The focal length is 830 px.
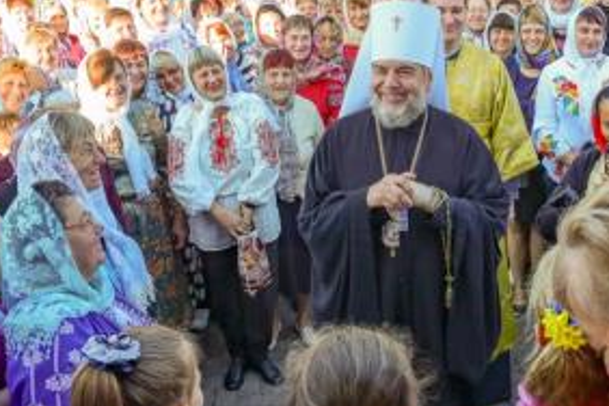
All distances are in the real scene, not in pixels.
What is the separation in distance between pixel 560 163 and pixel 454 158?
84.3 inches

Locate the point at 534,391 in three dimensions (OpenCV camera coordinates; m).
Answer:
(0.56, 0.46, 1.99)

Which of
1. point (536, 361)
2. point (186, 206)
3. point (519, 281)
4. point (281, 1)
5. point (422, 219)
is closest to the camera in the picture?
point (536, 361)

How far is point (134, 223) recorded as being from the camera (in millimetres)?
5006

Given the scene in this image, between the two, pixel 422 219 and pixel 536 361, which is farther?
pixel 422 219

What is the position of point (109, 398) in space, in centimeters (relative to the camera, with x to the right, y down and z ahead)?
(-48, 49, 218)

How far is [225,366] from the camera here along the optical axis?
562cm

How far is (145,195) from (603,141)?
268 cm

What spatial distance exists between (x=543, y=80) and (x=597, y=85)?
0.39 m

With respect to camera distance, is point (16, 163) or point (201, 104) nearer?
point (16, 163)

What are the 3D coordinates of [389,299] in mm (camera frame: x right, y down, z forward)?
(369, 412, 3551)

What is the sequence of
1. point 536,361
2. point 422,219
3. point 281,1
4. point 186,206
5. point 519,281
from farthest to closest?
point 281,1 > point 519,281 > point 186,206 > point 422,219 > point 536,361

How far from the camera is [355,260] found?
11.5ft

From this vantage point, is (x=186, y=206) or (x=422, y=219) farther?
(x=186, y=206)

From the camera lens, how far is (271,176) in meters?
5.13

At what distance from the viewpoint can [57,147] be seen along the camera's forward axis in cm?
349

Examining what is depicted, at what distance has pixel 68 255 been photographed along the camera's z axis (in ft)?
9.70

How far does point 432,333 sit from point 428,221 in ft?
1.62

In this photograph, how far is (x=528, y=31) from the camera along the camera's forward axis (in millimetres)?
6974

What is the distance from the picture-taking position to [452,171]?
11.9ft

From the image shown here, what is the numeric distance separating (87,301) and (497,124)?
2808mm

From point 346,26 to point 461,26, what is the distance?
9.36 feet

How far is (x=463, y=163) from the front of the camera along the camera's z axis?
363 centimetres
